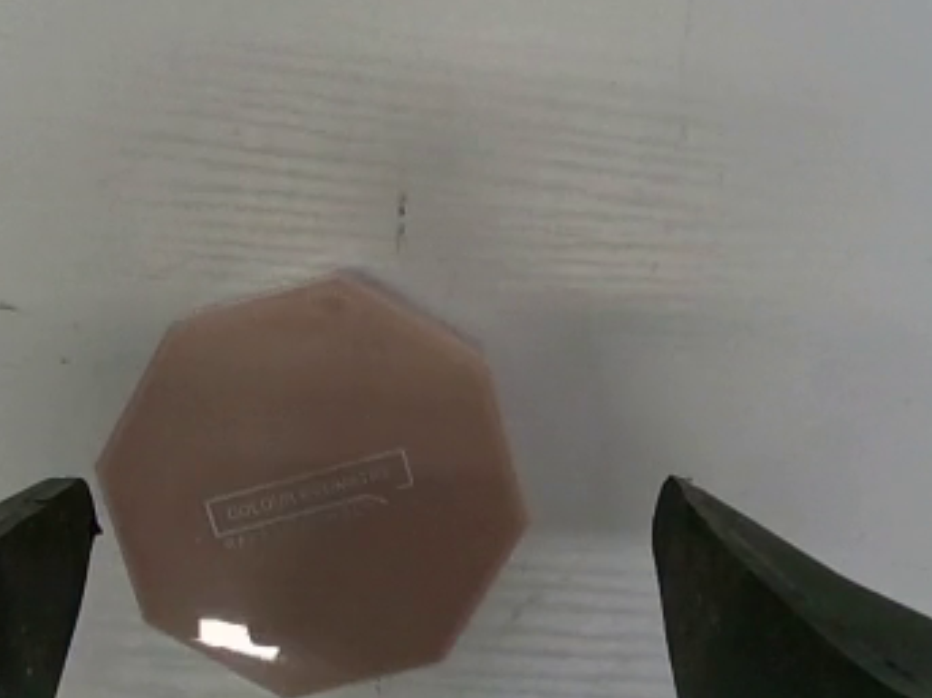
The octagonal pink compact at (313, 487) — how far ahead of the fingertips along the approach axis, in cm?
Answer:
The octagonal pink compact at (313, 487) lies ahead of the gripper tips, along the gripper axis, by 0.9 centimetres.
